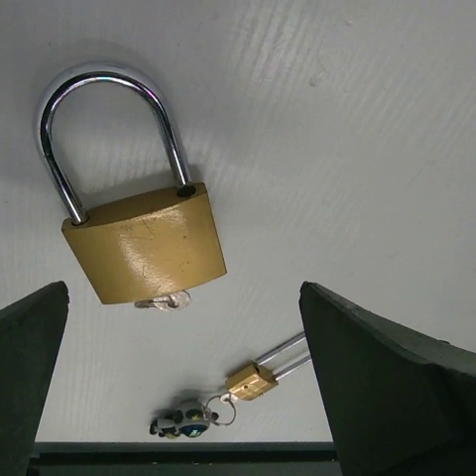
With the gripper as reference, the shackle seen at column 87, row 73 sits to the left.
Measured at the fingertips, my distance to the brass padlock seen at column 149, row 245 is 3.2 cm.
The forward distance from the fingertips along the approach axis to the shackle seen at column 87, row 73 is 5.5 cm.
